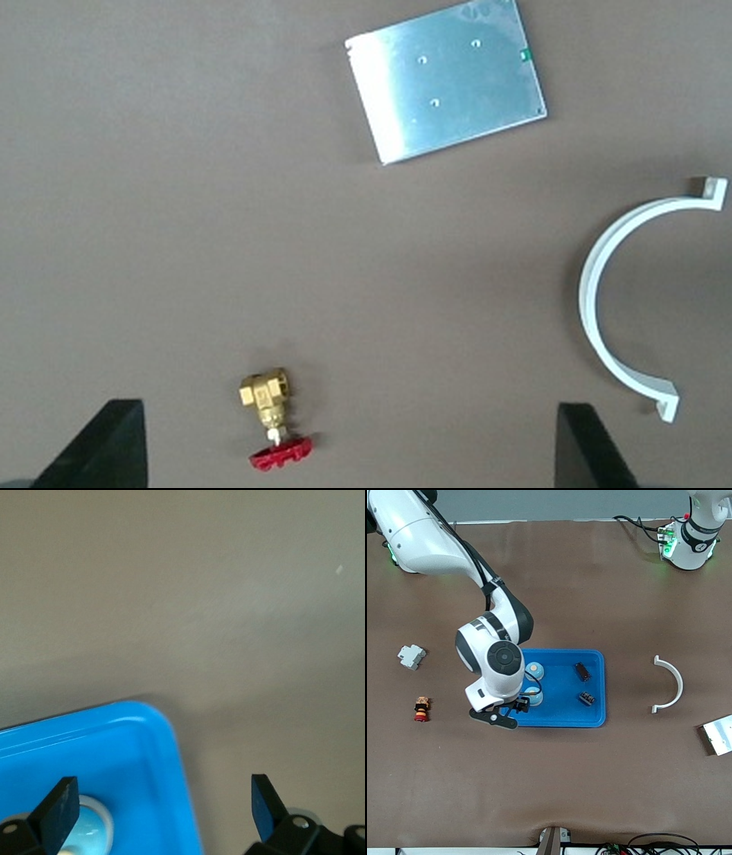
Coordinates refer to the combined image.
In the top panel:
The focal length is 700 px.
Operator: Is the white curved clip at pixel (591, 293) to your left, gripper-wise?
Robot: no
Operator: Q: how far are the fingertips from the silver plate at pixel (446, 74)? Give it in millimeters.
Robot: 387 millimeters away.
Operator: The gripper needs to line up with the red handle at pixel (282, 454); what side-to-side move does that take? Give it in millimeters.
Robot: It's 81 millimeters to the left.
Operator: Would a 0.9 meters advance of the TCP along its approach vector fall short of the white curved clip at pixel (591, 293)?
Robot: no
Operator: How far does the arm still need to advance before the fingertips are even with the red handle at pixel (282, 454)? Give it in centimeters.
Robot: 38.7 centimeters ahead.
